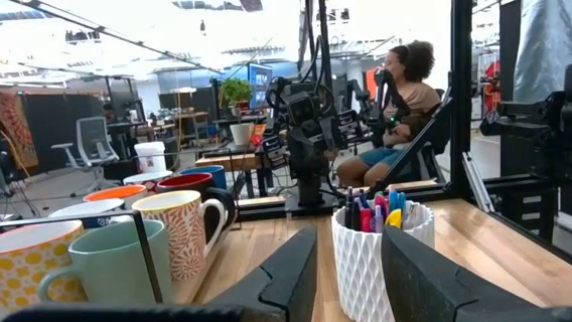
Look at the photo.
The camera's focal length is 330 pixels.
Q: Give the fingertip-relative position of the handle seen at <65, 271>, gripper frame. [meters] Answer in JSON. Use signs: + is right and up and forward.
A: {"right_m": -0.255, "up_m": -0.127, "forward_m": 0.161}
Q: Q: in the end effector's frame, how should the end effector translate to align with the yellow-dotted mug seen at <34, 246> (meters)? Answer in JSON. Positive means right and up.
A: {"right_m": -0.288, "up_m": -0.106}
